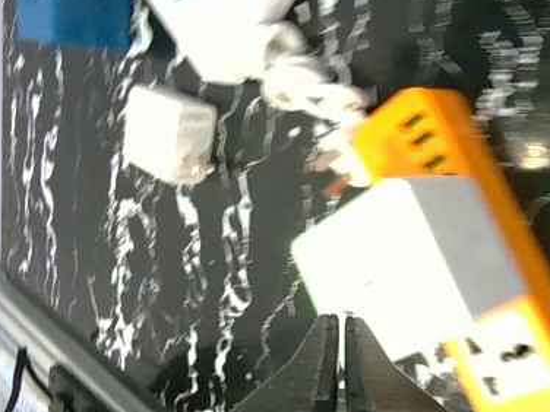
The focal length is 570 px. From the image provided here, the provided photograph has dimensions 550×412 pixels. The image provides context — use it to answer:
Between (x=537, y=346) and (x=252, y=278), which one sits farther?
(x=252, y=278)

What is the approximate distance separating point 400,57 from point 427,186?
0.372 ft

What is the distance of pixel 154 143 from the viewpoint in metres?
0.401

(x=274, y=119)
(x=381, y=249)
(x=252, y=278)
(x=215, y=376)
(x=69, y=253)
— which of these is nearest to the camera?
(x=381, y=249)

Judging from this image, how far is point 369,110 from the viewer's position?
310 mm

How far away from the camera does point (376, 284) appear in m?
0.207

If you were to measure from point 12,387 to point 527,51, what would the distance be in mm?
641

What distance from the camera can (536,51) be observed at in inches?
9.68

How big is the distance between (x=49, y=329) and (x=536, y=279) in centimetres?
53.3

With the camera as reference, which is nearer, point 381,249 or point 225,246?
point 381,249

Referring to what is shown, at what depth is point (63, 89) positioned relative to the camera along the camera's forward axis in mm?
545

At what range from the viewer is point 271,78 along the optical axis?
1.050 feet

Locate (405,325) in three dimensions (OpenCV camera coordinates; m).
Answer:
(0.047, 0.043, 0.199)

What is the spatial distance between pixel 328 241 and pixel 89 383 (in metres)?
0.427

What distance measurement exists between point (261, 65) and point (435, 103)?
11.2 centimetres

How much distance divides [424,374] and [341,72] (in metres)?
0.174

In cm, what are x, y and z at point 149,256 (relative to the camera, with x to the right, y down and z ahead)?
(-10.0, 4.2, 47.7)

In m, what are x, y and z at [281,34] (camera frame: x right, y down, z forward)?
(0.004, -0.093, 0.321)

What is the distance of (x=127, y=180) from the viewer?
1.601ft

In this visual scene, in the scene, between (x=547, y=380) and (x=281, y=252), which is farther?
(x=281, y=252)

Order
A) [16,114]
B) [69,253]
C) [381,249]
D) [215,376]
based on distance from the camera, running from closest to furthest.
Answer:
[381,249] → [215,376] → [69,253] → [16,114]

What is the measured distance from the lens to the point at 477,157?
0.830ft

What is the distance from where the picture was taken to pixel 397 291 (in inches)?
7.90
